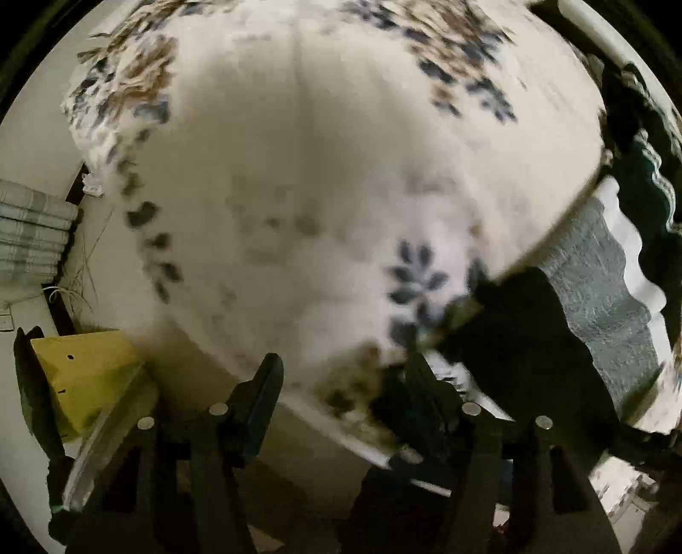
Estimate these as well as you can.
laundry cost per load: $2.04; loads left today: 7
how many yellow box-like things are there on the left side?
there's just one.
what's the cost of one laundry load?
$2.04 per load
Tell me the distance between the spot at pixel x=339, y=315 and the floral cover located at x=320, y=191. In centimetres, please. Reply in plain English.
Somewhere around 6.8 centimetres.
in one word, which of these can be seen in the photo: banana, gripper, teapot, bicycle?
gripper
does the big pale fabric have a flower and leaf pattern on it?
yes, it does
